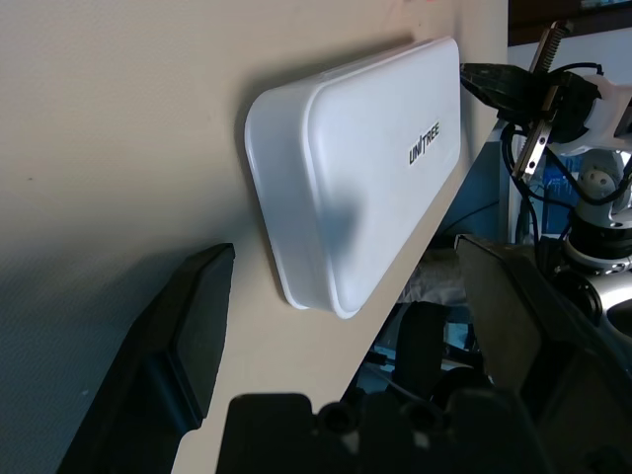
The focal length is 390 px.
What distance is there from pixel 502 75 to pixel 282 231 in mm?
304

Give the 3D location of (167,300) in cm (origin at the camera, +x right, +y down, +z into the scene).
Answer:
(-3.5, 1.4, 9.1)

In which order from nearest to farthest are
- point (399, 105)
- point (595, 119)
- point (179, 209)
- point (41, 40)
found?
point (41, 40), point (179, 209), point (399, 105), point (595, 119)

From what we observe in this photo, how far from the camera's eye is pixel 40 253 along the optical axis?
92 mm

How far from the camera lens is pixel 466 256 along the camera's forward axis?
124mm

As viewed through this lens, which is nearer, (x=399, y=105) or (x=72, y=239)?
(x=72, y=239)

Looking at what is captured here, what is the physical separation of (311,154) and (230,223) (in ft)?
0.13

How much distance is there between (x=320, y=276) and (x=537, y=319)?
0.281 ft

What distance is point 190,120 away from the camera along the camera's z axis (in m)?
0.12

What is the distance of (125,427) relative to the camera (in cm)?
6.7

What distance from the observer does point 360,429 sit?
6.1 cm

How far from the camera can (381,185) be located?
0.18m

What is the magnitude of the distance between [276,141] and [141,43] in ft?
0.16

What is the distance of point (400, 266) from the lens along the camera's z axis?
11.60 inches

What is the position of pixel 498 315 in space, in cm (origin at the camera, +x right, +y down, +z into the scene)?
(4.5, 1.9, 9.7)

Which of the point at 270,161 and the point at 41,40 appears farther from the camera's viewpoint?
the point at 270,161

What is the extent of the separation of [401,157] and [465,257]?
83 mm

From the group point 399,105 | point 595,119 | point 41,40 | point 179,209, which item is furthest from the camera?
point 595,119

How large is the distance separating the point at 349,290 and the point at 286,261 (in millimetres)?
29

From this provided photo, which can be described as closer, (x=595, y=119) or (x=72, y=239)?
(x=72, y=239)

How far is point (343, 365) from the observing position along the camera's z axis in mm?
228

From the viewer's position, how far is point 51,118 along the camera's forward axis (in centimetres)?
9.2

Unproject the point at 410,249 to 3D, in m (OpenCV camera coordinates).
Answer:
(0.073, 0.008, 0.308)
